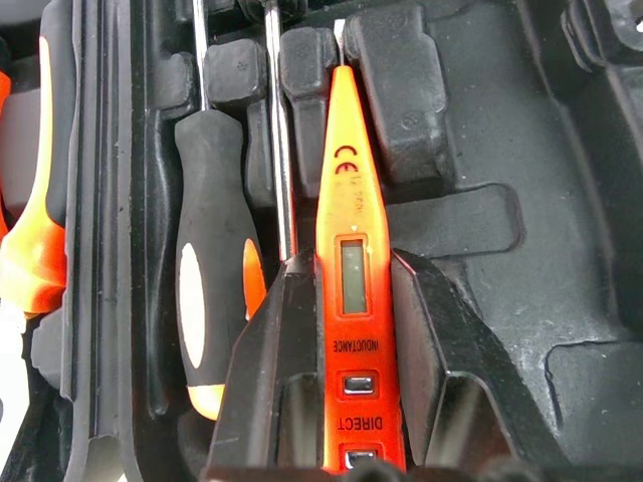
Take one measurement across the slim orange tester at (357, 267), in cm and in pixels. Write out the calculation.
Actual size ≈ 1.6 cm
Edges: (318, 269), (389, 267)
Size in pixels = √((389 − 318)² + (269 − 267)²) = 71 px
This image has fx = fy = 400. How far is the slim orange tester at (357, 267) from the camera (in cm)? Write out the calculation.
Depth = focal length × actual size ÷ size in pixels = 400 × 1.6 ÷ 71 = 9.0 cm
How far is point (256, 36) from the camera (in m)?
0.118
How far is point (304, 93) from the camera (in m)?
0.104
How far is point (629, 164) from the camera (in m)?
0.086
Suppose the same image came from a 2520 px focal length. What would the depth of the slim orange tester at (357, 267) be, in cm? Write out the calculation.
Depth = focal length × actual size ÷ size in pixels = 2520 × 1.6 ÷ 71 = 56.8 cm
